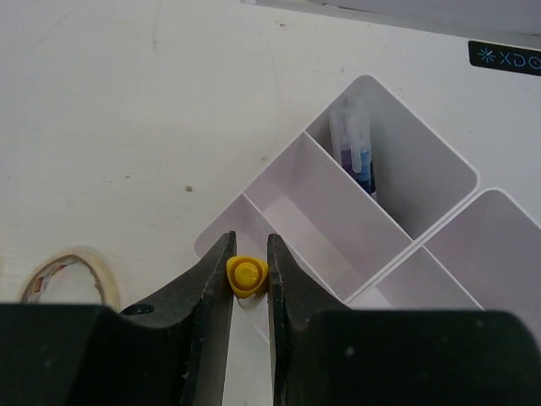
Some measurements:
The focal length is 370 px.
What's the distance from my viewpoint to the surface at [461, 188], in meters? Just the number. 0.212
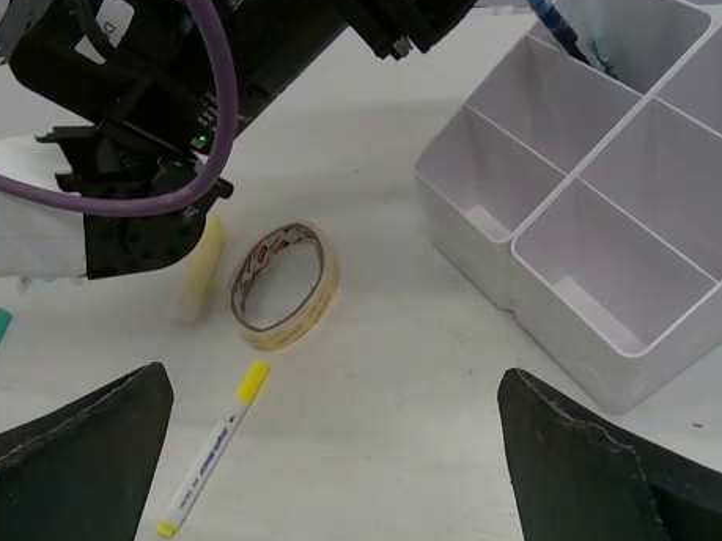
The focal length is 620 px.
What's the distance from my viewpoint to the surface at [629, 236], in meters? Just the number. 0.317
